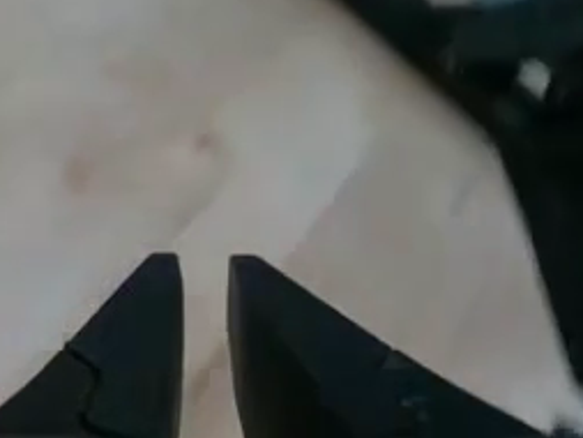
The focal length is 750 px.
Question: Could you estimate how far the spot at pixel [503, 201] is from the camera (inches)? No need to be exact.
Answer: 22 in

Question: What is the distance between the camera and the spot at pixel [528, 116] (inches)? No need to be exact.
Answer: 9 in

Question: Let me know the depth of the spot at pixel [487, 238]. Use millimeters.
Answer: 518 mm

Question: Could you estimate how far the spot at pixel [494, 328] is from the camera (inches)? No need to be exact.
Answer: 19 in

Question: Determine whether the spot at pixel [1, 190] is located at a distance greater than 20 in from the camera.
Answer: No

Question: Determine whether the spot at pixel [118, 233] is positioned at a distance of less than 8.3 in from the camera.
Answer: No

